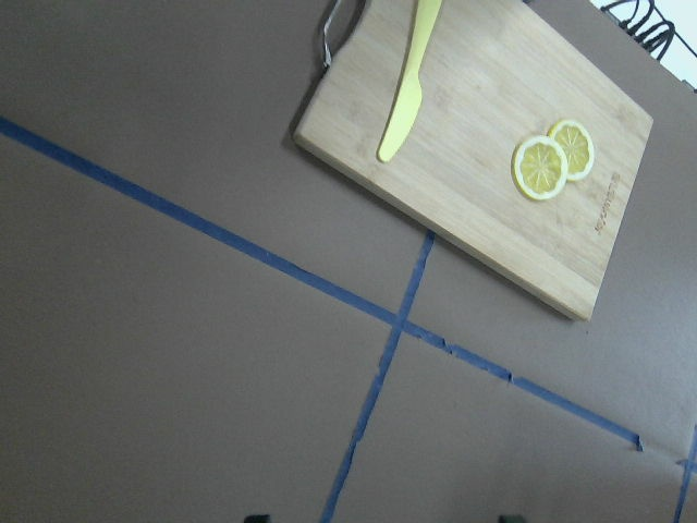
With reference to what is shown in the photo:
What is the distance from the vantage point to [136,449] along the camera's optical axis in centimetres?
35.1

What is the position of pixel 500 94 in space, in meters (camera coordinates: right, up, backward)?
(0.141, 0.159, -0.472)

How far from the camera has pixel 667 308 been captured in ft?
1.849

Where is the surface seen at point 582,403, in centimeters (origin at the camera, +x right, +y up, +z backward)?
(23.4, -14.0, -50.8)

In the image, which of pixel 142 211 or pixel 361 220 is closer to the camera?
pixel 142 211

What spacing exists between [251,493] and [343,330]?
0.140 metres

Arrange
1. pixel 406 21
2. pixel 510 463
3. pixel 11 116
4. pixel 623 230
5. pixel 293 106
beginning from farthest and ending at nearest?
pixel 623 230, pixel 510 463, pixel 406 21, pixel 293 106, pixel 11 116

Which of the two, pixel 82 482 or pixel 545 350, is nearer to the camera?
pixel 82 482

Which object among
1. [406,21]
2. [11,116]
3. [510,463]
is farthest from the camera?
[510,463]

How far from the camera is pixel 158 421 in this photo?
1.174 feet

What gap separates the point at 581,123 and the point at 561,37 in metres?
0.088

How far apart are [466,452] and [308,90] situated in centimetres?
34.3

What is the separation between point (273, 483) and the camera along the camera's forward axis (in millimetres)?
386

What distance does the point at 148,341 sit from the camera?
1.176ft

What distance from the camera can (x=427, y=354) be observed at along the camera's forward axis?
44.4 cm

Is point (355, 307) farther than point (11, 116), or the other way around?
point (355, 307)

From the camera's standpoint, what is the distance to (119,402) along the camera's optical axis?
0.349 metres

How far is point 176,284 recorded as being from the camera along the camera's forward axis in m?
0.368

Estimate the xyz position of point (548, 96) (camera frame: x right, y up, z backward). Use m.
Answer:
(0.194, 0.164, -0.494)

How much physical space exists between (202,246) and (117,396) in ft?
0.390

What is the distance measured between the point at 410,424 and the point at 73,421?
10.12 inches

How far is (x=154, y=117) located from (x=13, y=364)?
0.631ft

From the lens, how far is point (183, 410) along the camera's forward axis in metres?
0.365
